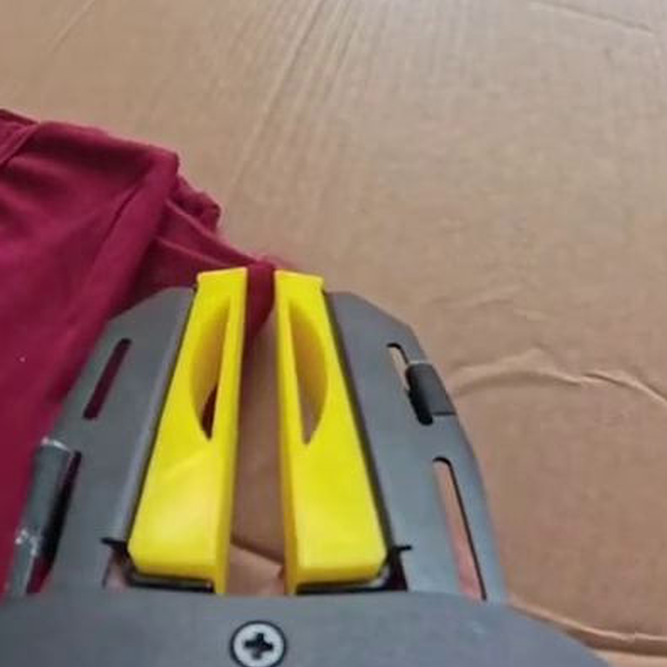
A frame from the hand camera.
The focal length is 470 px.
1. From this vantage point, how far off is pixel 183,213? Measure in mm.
Pixel 183,213 is at a depth of 212mm.
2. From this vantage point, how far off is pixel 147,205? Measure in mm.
Pixel 147,205 is at a depth of 204mm.
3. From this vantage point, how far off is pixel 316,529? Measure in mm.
Pixel 316,529 is at a depth of 67mm.
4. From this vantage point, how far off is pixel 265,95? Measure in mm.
Pixel 265,95 is at a depth of 256mm.
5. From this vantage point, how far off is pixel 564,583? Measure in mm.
Pixel 564,583 is at a depth of 160mm.
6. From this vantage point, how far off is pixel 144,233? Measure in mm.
Pixel 144,233 is at a depth of 201mm.
